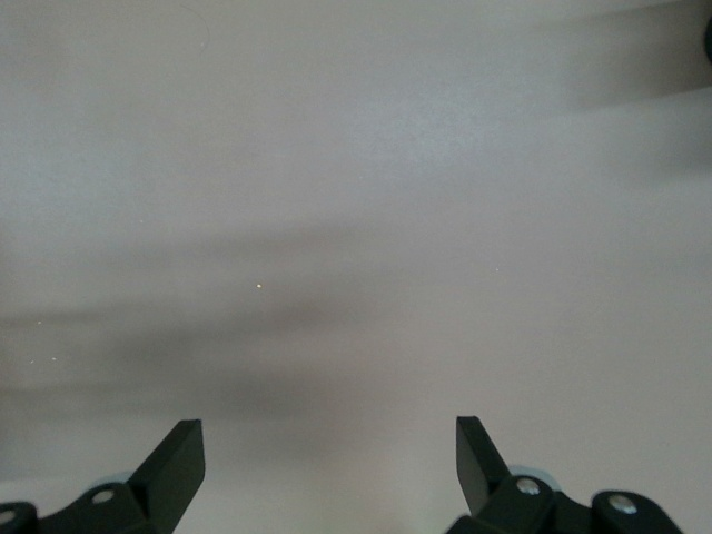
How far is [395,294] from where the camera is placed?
0.571 meters

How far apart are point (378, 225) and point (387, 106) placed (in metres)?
0.145

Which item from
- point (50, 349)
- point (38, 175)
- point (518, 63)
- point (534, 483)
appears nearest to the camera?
point (534, 483)

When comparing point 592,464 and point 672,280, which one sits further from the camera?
point 592,464

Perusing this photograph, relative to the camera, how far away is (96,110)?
531 mm

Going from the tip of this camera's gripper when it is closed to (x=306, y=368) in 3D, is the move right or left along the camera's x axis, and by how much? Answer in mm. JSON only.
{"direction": "left", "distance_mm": 62}

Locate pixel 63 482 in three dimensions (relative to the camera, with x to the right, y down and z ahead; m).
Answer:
(-0.446, 0.323, 0.646)

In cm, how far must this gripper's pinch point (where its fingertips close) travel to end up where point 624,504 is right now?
9.8

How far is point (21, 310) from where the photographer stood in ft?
1.932

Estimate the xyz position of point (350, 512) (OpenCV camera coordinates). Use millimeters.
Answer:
(-12, 367, 644)

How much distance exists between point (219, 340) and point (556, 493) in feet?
1.777

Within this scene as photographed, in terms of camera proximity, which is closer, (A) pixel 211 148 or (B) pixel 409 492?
(A) pixel 211 148

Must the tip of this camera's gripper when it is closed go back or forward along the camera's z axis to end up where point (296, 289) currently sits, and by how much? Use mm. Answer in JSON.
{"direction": "forward", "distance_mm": 410}

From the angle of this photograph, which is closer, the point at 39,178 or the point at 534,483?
the point at 534,483

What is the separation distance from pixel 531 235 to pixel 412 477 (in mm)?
386

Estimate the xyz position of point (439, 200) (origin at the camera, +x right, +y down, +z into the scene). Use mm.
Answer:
(102, -86, 544)

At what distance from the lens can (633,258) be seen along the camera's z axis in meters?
0.553

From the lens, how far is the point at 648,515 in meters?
0.092

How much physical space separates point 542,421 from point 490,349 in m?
0.134

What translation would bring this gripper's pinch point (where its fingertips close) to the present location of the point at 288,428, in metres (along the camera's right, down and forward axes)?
(-0.090, 0.171, 0.454)

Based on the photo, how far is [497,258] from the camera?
21.96 inches

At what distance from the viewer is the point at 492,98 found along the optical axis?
1.696ft

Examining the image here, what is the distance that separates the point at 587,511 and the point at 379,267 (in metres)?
0.466

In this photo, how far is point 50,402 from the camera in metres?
0.618

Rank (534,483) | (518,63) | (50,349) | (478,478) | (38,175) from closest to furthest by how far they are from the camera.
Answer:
(534,483) < (478,478) < (518,63) < (38,175) < (50,349)

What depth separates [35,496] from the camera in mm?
652

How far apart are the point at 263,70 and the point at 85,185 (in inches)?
10.77
